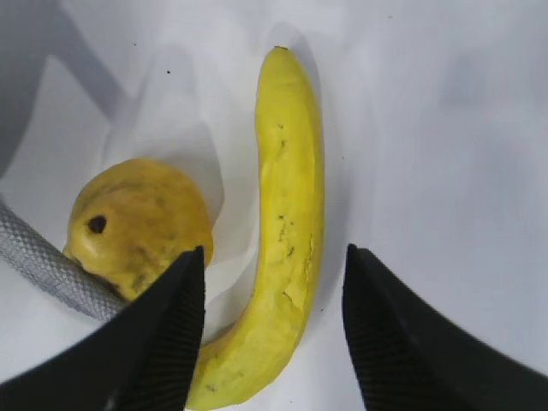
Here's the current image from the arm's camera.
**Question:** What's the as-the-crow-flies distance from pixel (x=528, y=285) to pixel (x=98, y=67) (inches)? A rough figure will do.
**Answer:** ~11 in

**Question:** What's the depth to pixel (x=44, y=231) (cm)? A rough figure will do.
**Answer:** ~25 cm

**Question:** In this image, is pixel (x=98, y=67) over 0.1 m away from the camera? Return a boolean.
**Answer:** true

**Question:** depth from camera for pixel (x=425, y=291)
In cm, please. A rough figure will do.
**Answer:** ~25 cm

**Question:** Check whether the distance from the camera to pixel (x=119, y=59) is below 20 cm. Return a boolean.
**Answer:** false

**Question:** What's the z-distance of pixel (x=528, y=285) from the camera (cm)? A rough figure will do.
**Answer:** ~24 cm

